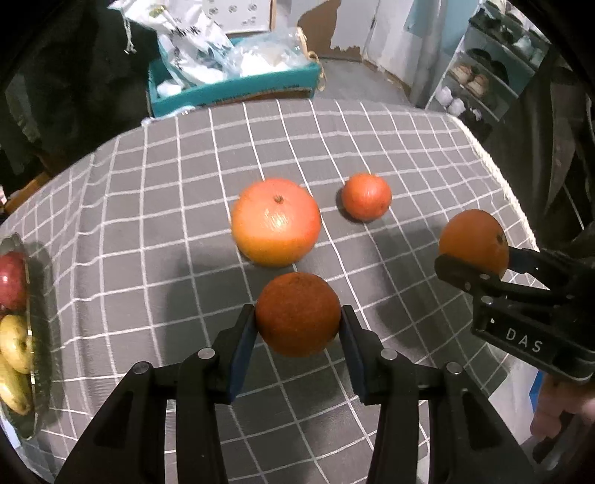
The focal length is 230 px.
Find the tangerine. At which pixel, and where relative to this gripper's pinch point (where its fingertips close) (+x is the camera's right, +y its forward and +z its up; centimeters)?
(365, 196), offset (6.0, 5.5, 8.1)

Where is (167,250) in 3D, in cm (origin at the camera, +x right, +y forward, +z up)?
(-10.6, 16.6, 0.1)

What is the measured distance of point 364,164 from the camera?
0.803 feet

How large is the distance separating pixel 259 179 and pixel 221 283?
0.108 m

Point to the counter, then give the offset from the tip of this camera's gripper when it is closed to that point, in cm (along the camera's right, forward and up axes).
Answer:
(156,208), offset (-12.7, 4.7, 7.4)

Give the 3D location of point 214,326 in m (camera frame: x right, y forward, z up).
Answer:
(-0.060, 0.154, -0.055)

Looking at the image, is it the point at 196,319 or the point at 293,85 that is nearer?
the point at 196,319

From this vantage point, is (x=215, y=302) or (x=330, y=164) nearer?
(x=215, y=302)

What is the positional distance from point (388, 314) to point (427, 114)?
1.080ft

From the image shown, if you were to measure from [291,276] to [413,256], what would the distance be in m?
0.153

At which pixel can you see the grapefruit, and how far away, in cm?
(275, 221), 14.2 cm

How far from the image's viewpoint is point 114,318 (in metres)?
0.127

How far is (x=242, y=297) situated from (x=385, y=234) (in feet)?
0.479

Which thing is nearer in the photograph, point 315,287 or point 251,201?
point 315,287

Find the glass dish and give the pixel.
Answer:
(35, 391)

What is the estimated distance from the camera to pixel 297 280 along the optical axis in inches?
4.28

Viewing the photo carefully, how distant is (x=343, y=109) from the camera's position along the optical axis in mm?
253

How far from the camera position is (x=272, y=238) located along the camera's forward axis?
0.142 metres

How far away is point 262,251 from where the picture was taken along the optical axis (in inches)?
5.79

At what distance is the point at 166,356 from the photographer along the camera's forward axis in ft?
0.436

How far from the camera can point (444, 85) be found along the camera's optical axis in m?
0.695
